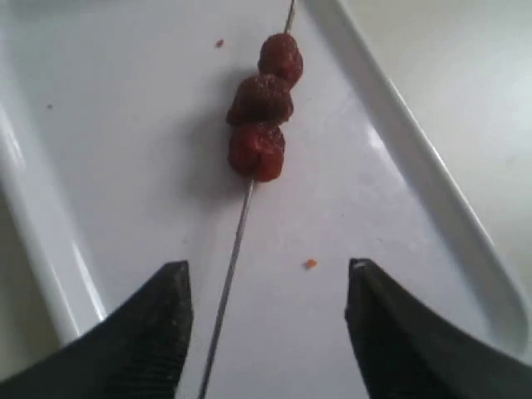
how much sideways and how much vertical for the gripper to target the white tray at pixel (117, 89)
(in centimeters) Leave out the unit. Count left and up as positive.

[7, 4]

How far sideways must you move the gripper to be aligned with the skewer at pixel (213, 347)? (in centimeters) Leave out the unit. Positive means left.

2

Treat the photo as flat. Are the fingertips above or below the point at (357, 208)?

below

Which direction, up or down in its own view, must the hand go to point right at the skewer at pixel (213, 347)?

down

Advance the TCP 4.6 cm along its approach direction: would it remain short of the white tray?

yes

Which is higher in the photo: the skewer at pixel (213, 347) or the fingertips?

the fingertips

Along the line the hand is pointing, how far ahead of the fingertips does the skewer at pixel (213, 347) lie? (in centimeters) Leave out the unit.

3

